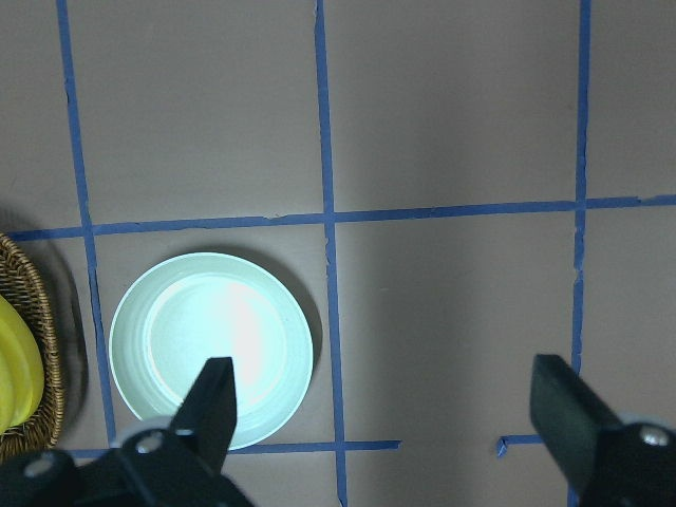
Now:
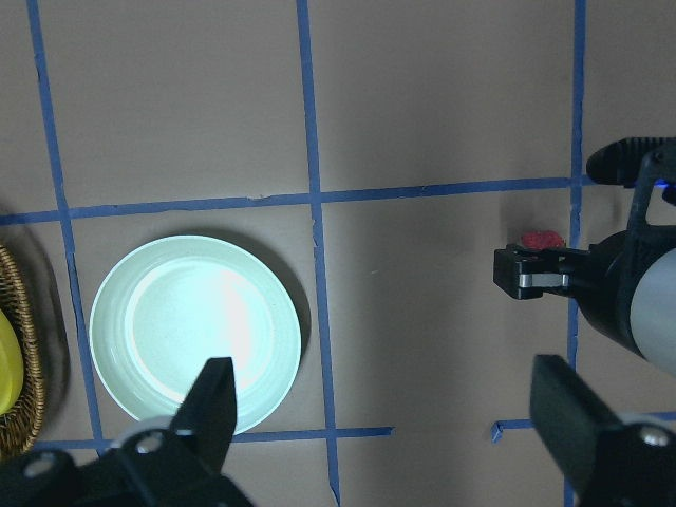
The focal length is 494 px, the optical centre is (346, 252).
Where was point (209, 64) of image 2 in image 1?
[230, 90]
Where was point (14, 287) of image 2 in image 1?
[38, 300]
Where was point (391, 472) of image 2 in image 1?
[398, 486]
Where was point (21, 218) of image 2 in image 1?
[46, 233]
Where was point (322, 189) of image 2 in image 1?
[336, 209]
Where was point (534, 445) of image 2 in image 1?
[539, 461]
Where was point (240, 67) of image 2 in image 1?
[259, 93]
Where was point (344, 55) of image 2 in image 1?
[358, 83]
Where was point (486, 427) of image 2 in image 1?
[492, 442]
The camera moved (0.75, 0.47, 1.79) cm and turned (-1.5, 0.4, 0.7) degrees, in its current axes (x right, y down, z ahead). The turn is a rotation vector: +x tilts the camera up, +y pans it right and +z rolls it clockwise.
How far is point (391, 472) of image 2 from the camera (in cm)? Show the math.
In image 1: (398, 486)
Lens distortion: small
With the camera's turn undone = (398, 486) rotated by (1.5, -0.4, -0.7) degrees = (397, 470)
Parallax in x = 397 - 391 = 6 px, too small to triangulate
Depth ≈ 49.2 cm
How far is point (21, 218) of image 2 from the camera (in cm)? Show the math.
In image 1: (46, 233)
Lens distortion: small
With the camera's turn undone = (46, 233) rotated by (1.5, -0.4, -0.7) degrees = (41, 224)
Parallax in x = 41 - 21 = 20 px
Pixels from centre = 41 - 346 = -305 px
Depth = (focal length * move right - pixels from centre * move ahead) / parallax = (494 * 0.75 - (-305) * 1.79) / 20 = (370.5 - (-545.95)) / 20 = 916.45 / 20 = 45.8 cm
